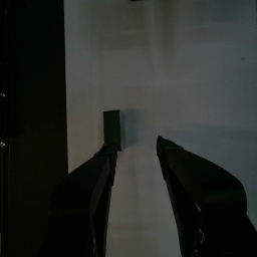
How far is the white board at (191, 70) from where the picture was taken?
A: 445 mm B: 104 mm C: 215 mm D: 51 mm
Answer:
C
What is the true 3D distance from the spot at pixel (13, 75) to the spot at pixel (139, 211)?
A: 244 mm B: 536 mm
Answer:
A
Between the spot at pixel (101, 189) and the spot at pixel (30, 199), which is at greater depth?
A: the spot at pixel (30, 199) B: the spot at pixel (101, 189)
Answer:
A
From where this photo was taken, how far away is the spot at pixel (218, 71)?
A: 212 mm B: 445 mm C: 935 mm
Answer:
A
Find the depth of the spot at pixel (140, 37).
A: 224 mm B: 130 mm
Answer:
A
